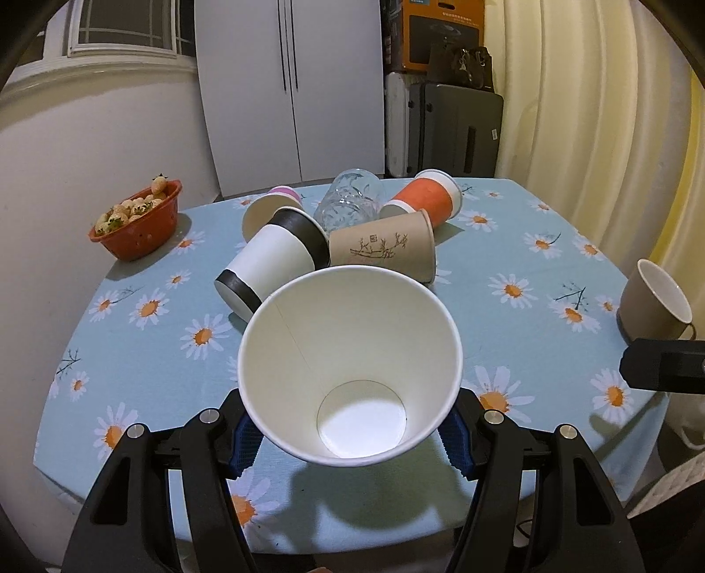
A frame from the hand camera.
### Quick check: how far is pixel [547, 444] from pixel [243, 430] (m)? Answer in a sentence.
Pixel [243, 430] lies at a distance from pixel [547, 444] of about 0.100 m.

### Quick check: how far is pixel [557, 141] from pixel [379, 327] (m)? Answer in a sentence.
Pixel [379, 327] lies at a distance from pixel [557, 141] of about 1.113 m.

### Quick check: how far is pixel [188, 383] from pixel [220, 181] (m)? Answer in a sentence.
Pixel [220, 181] lies at a distance from pixel [188, 383] of about 1.589 m.

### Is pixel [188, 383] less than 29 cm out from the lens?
yes

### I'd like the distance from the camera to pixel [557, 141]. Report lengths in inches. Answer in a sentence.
Pixel [557, 141] appears at a camera distance of 26.9 in.

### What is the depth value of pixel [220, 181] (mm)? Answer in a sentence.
Pixel [220, 181] has a depth from the camera of 1406 mm.

